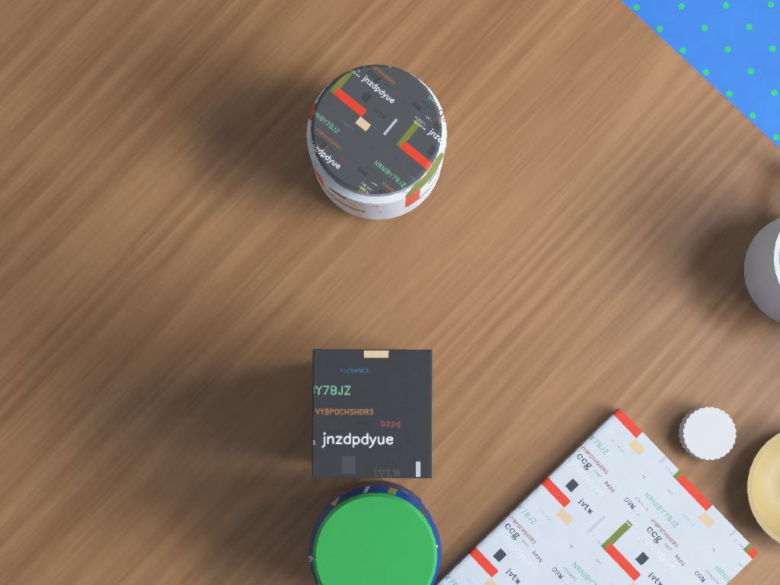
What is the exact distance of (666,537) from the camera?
1017 mm

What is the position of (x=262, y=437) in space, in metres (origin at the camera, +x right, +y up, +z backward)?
(-0.085, -0.096, -1.034)

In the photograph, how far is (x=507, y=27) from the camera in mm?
1054

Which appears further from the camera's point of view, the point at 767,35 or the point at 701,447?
the point at 767,35

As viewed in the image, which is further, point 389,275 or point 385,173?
point 389,275

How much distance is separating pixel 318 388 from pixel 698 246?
0.329m

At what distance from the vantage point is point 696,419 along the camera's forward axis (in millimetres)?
1019

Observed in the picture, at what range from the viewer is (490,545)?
101.7 cm

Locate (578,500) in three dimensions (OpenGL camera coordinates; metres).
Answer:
(0.123, -0.136, -1.019)

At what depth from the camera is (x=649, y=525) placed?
3.339 feet

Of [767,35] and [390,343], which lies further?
[767,35]

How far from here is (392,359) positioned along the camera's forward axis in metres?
0.840

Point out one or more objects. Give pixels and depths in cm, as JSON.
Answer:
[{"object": "jar", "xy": [376, 141], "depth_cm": 94.0}]

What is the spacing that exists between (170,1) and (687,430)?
44.9 cm

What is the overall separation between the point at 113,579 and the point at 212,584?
0.065m

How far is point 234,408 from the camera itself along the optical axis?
3.397 ft

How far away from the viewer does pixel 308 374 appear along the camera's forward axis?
1.037 meters

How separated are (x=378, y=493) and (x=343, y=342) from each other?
139 mm
